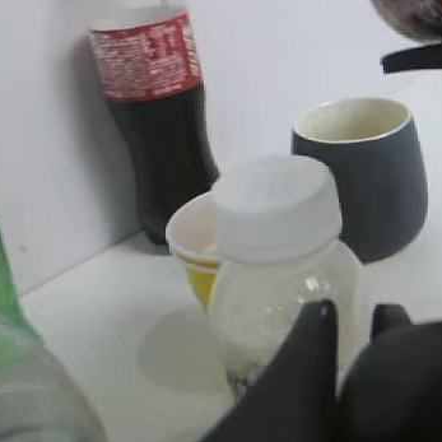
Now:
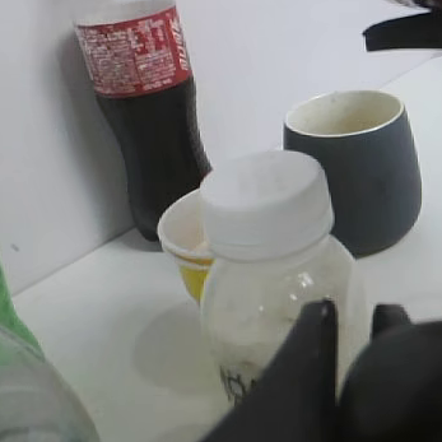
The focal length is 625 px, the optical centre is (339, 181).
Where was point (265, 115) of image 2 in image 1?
[273, 122]
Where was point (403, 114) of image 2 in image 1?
[410, 121]
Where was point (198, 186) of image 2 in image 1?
[208, 189]
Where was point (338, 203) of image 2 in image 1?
[346, 208]
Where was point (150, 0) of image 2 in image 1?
[163, 6]
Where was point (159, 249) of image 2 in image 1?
[167, 251]
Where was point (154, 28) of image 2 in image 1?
[167, 34]
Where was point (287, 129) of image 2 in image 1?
[295, 135]
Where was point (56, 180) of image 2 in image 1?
[66, 182]
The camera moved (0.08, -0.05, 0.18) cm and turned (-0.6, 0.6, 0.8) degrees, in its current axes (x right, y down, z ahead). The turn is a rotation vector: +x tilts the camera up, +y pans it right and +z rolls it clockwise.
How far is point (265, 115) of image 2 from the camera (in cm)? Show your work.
In image 1: (273, 122)
Lens distortion: small
Without the rotation = (273, 122) rotated by (0.6, -0.6, -0.8) degrees = (265, 116)
Disparity in y = 116 - 115 = 1 px, too small to triangulate
Estimated depth ≈ 56.8 cm
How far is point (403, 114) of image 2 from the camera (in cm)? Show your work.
In image 1: (410, 121)
Lens distortion: small
Without the rotation = (410, 121) rotated by (0.6, -0.6, -0.8) degrees = (403, 114)
Disparity in x = 403 - 403 = 0 px, too small to triangulate
Estimated depth ≈ 39.1 cm
